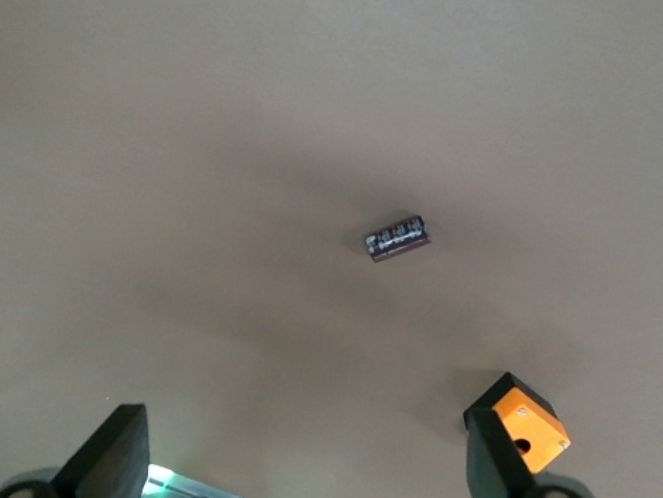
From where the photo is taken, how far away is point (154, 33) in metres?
0.527

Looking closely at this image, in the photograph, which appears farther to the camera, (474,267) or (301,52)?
(474,267)

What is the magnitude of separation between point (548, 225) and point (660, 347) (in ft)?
0.642

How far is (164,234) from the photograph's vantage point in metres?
0.595

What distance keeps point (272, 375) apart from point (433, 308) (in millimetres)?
202

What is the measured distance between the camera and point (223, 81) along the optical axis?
53.6 cm

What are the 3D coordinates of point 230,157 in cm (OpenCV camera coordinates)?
(-10.3, -9.5, 56.1)

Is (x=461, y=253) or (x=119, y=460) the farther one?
(x=461, y=253)

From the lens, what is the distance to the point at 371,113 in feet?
1.754

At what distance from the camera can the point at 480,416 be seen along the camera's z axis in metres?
0.141

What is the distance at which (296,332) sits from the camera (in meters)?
0.620

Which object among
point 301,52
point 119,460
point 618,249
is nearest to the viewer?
point 119,460

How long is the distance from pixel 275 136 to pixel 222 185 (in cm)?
7.8

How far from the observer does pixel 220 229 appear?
588 mm

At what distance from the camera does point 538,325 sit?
0.594 metres

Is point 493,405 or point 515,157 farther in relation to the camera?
point 493,405

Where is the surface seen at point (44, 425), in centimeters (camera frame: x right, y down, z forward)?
(-35.3, 21.7, 69.0)

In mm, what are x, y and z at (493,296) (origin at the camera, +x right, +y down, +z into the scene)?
(175, 52, 588)

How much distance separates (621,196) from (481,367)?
0.237 metres

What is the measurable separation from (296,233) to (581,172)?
0.298 m

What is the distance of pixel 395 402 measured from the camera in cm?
64.0

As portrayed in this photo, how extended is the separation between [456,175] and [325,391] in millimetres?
290

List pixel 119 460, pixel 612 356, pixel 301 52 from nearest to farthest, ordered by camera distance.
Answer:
pixel 119 460 < pixel 301 52 < pixel 612 356
